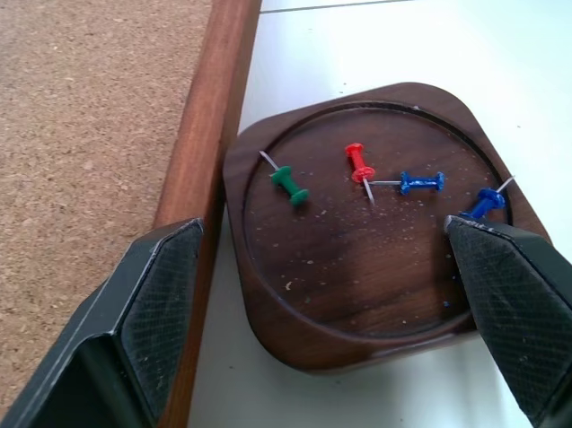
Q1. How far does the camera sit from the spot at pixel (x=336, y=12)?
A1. It's 189 millimeters away.

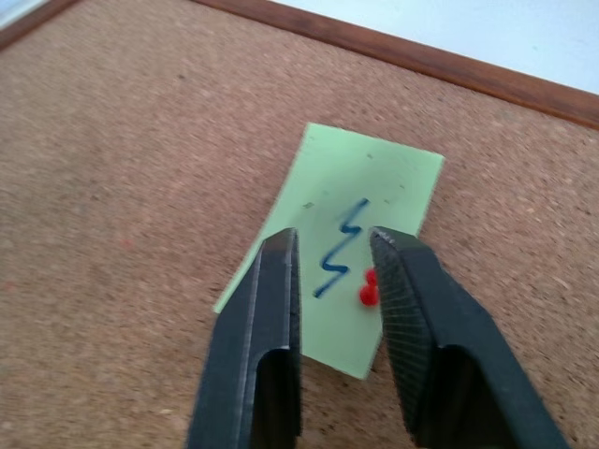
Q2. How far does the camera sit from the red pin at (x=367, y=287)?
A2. It's 120 millimeters away.

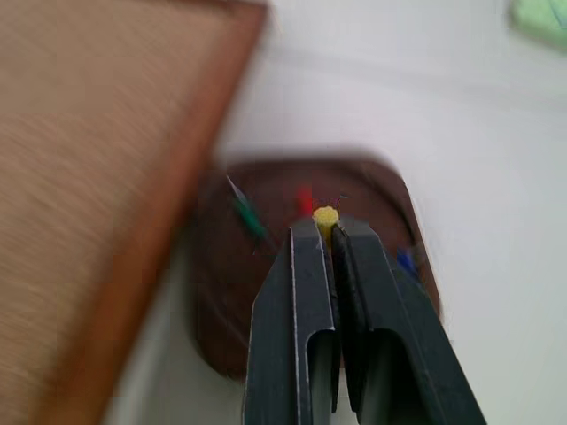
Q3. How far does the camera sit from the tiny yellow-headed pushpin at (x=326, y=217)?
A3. It's 91 millimeters away.

